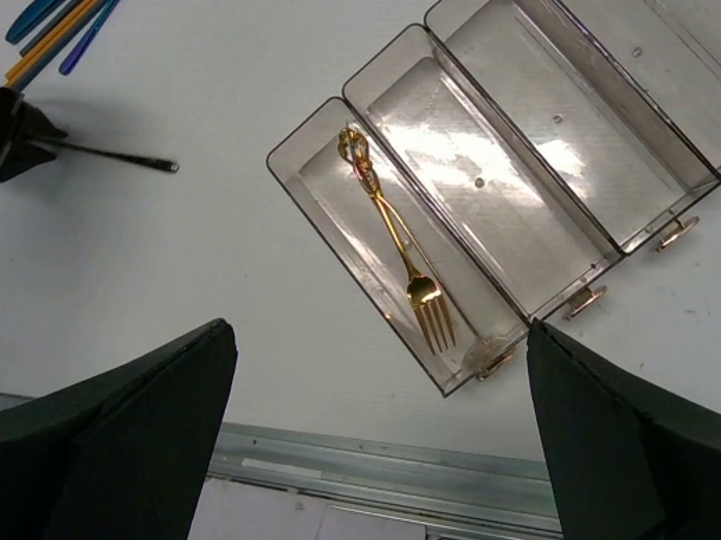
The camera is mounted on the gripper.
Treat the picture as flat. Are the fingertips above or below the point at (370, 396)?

above

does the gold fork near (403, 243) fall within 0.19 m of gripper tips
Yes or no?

no

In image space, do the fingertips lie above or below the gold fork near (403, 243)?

below

